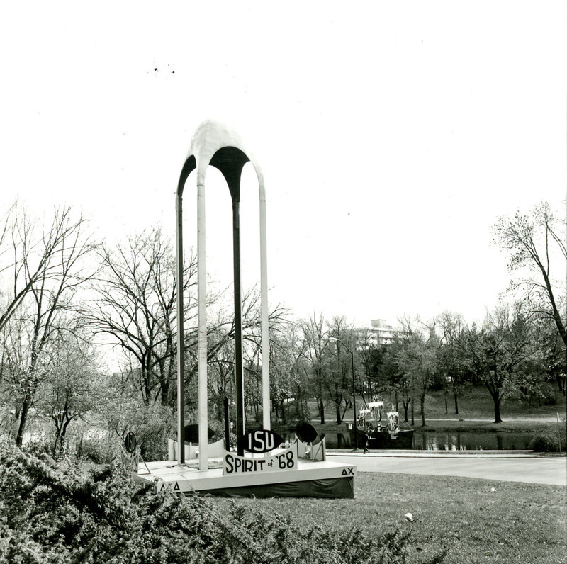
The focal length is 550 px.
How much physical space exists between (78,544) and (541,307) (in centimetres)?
2756

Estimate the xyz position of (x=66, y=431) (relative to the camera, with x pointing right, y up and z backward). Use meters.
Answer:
(-7.74, -5.34, -19.55)

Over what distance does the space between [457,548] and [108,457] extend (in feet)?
33.7

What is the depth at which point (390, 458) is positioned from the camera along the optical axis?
73.9ft

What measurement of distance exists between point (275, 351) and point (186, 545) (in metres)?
21.1

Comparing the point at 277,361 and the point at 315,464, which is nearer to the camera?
the point at 315,464

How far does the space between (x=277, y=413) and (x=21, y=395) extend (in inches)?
1195

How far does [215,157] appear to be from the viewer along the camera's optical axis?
11.6 metres

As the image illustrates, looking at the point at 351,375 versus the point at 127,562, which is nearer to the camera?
the point at 127,562

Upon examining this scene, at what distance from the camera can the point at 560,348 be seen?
3014cm

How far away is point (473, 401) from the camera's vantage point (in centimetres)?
5688

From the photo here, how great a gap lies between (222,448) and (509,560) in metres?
6.67

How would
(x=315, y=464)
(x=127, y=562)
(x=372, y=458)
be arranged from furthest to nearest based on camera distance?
(x=372, y=458)
(x=315, y=464)
(x=127, y=562)

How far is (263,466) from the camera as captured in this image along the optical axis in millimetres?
9312

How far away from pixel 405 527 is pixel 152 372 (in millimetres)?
19417

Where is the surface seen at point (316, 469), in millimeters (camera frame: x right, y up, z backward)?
(574, -3265, -9555)

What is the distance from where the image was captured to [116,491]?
4.63 metres

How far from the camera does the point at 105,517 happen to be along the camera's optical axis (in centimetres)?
443

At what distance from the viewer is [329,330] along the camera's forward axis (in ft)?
167

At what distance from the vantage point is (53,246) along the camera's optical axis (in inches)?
904

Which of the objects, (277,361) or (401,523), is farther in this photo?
(277,361)

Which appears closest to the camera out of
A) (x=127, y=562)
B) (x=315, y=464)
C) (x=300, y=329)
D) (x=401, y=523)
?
(x=127, y=562)

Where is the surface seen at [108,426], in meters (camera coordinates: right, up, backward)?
(-5.99, -4.95, -18.81)
